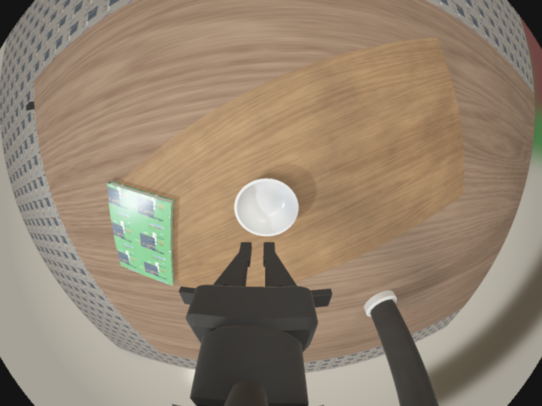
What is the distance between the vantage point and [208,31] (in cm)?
17.6

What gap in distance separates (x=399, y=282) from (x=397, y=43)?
50.2 centimetres

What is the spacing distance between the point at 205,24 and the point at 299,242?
1.191 ft

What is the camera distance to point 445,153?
24.4 cm

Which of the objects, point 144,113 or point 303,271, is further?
point 303,271

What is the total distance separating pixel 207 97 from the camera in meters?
0.218

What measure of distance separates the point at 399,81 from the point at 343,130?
0.413ft

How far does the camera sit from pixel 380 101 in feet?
0.710

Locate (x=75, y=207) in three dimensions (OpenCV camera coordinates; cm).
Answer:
(-44.6, 0.9, 28.1)

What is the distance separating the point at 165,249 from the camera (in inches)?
11.94

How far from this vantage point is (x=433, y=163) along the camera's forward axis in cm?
25.3

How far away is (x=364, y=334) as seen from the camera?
1.637 feet

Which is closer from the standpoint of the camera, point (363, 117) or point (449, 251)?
point (363, 117)

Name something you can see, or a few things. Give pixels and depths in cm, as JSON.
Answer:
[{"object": "bowl", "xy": [266, 207], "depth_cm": 28.0}, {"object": "book", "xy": [143, 231], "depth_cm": 28.7}]

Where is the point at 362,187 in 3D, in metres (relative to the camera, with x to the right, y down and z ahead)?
(0.139, -0.024, 0.273)

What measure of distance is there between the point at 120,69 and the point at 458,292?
47.49 inches

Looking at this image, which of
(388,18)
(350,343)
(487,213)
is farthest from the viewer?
(350,343)

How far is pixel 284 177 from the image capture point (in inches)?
10.43
